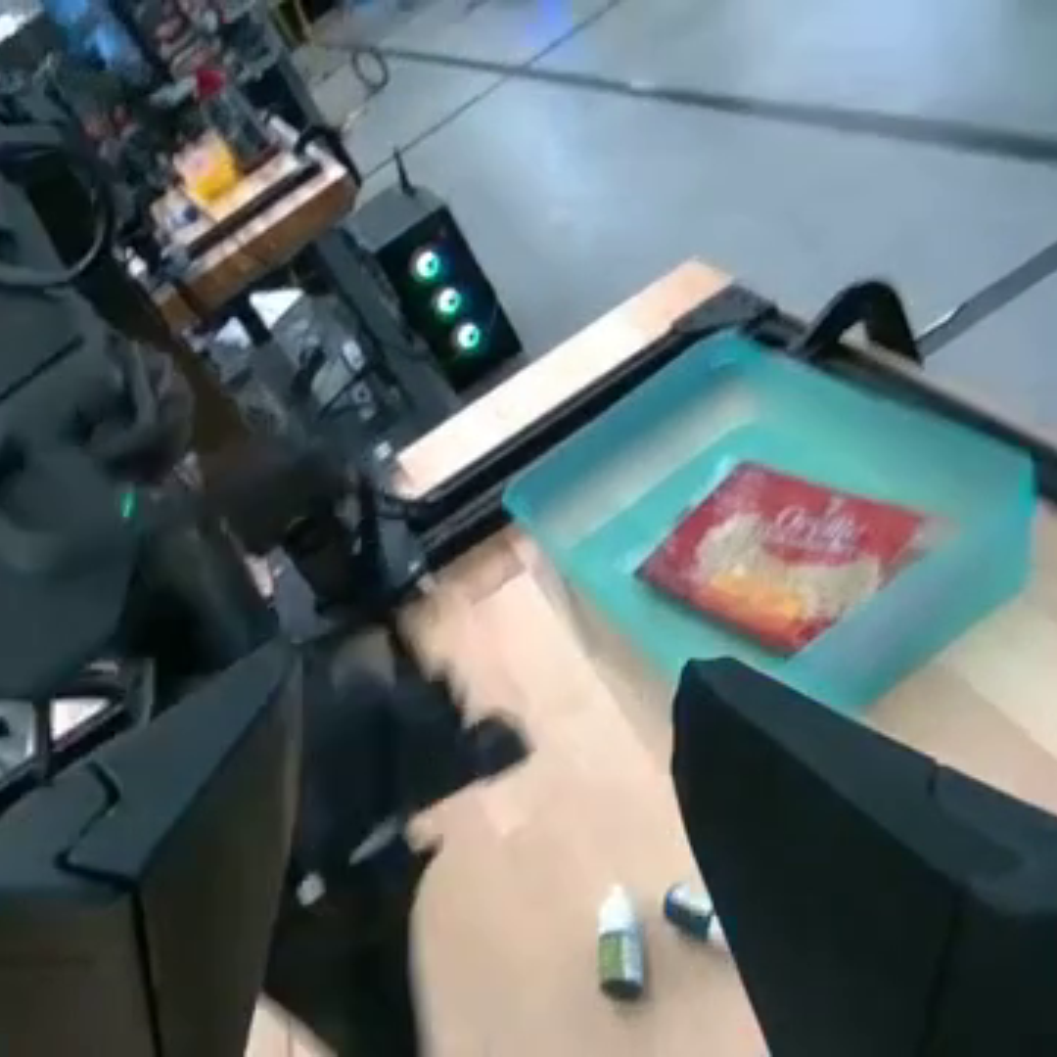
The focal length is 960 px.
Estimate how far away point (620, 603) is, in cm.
57.5
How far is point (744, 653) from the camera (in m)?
0.51
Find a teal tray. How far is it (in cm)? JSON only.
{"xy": [738, 406], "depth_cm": 64.8}
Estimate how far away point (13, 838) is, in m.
0.06
